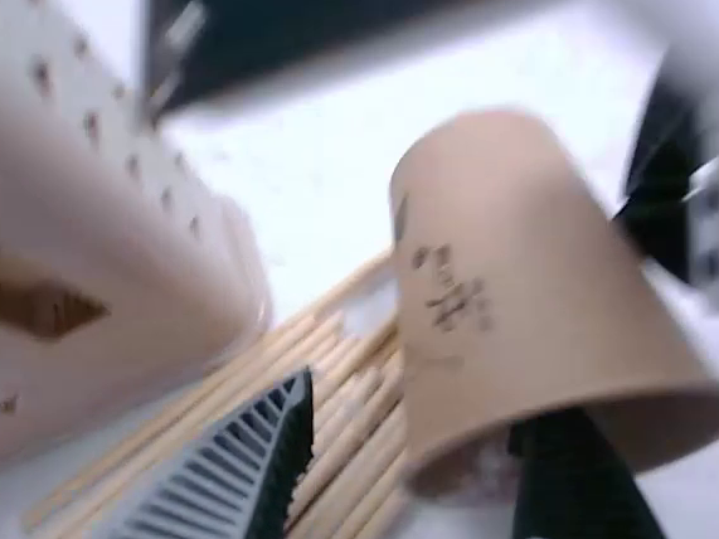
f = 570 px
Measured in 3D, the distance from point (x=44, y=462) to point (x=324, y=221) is 5 inches.
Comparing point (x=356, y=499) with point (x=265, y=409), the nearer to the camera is point (x=265, y=409).
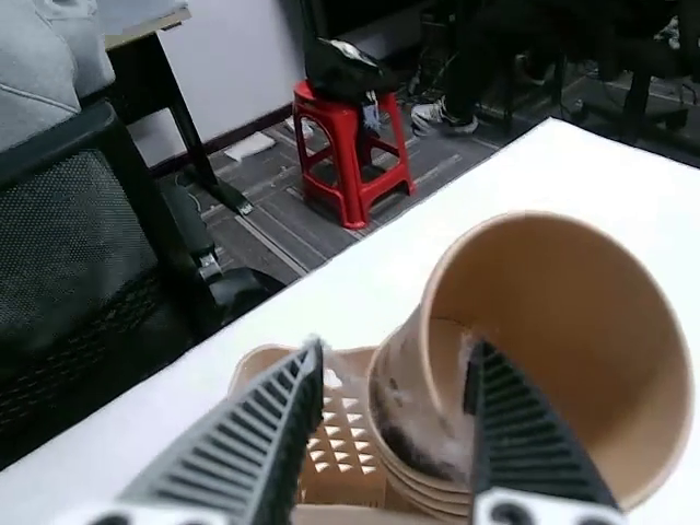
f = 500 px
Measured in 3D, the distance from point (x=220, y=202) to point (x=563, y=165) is 53 inches.
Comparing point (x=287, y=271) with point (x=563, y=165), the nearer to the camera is point (x=563, y=165).
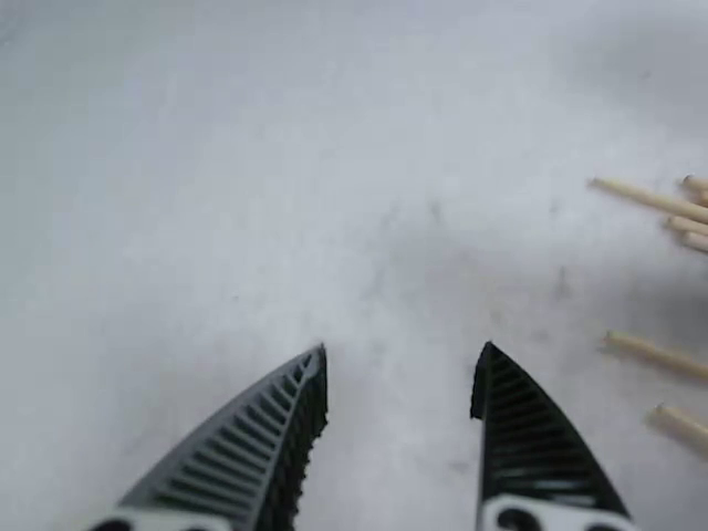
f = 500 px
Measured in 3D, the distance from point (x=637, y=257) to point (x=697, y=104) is 3 inches.
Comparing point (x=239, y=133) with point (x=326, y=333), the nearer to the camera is point (x=326, y=333).
